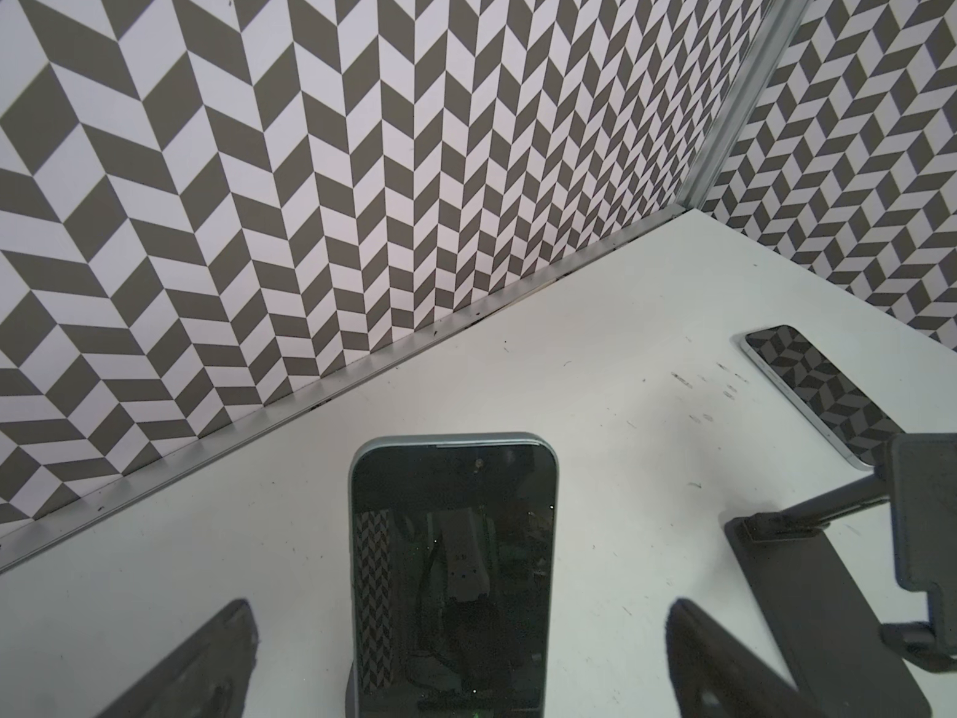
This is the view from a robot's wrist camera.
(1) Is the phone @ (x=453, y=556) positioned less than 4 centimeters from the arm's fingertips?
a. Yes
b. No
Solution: b
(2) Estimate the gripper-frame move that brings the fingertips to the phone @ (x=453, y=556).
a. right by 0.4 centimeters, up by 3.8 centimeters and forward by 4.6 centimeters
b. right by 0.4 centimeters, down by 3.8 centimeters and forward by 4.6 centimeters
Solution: b
